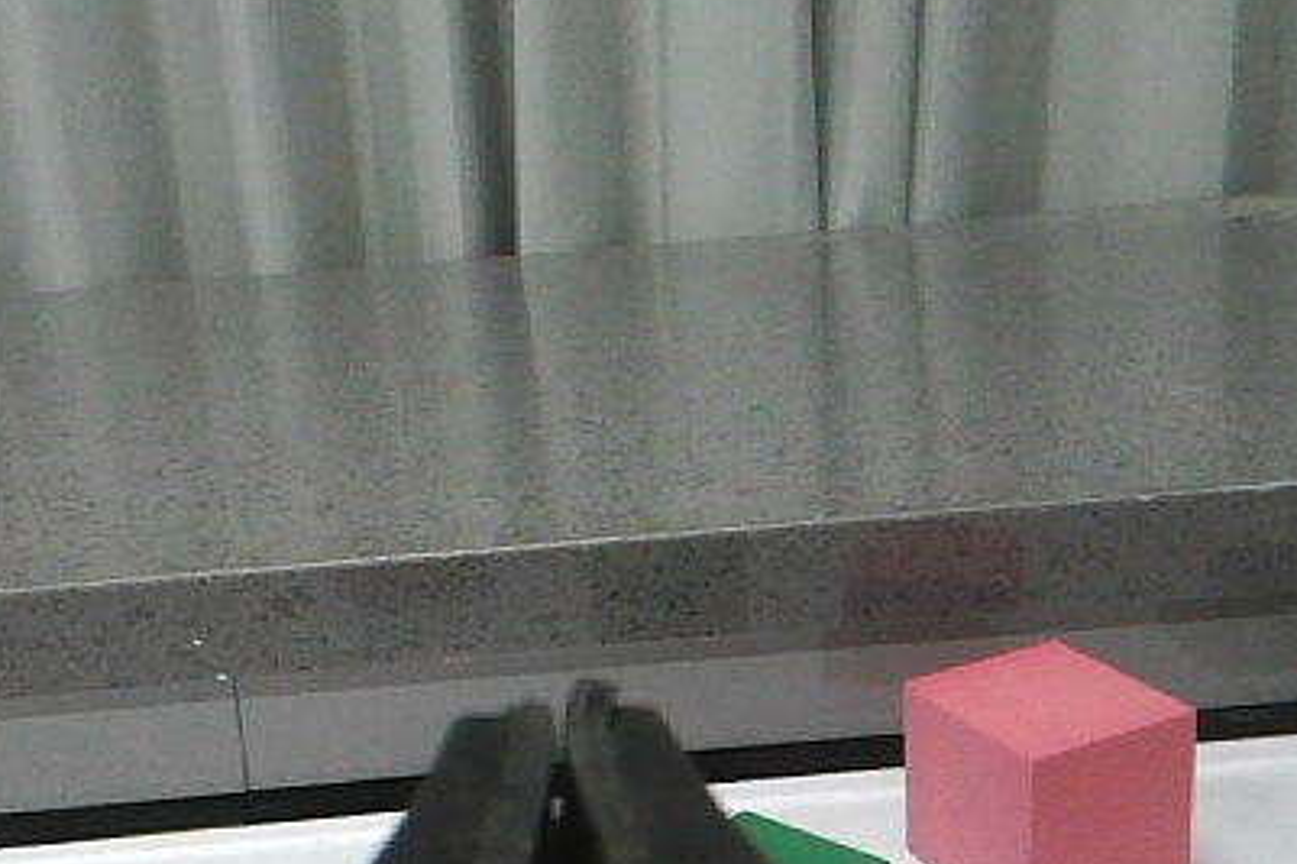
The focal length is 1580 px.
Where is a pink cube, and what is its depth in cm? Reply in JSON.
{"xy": [1049, 758], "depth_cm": 45.0}
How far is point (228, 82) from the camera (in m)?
1.134
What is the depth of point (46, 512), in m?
0.621
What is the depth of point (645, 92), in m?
1.156
